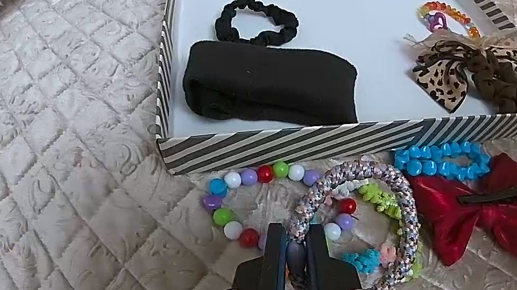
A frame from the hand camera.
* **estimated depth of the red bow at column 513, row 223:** 0.18 m
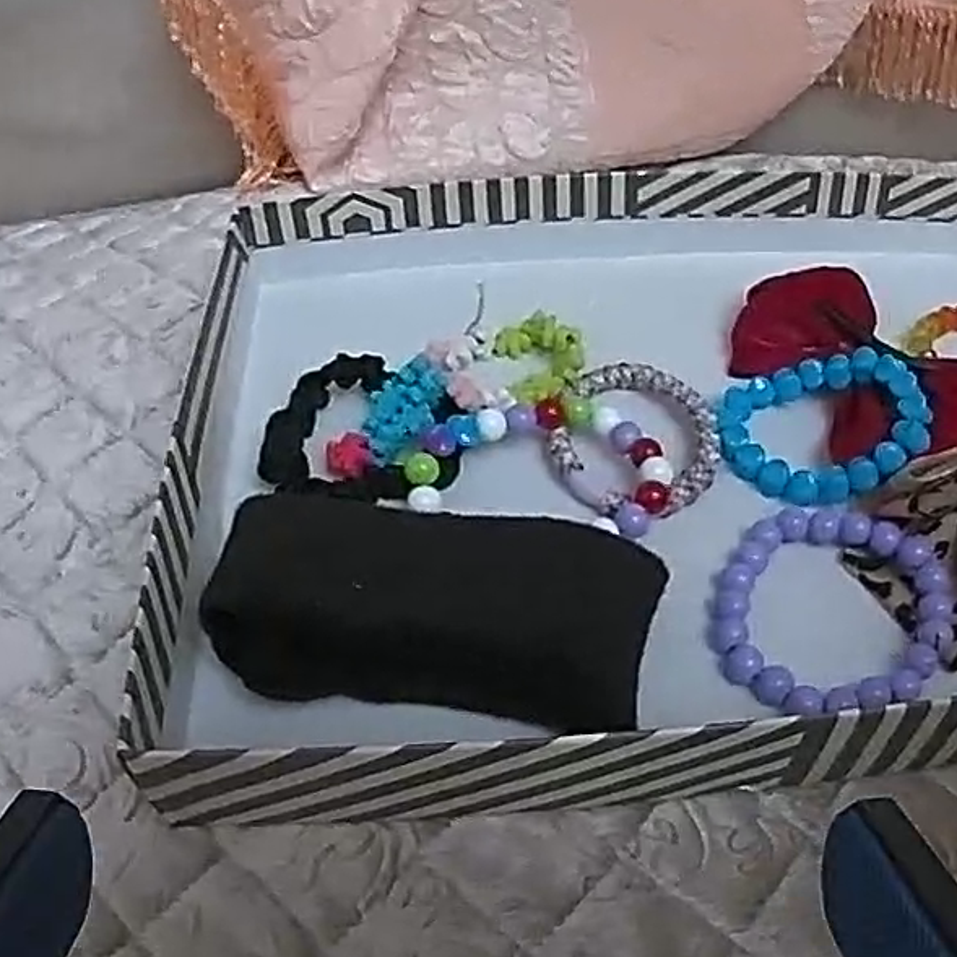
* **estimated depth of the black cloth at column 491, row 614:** 0.23 m
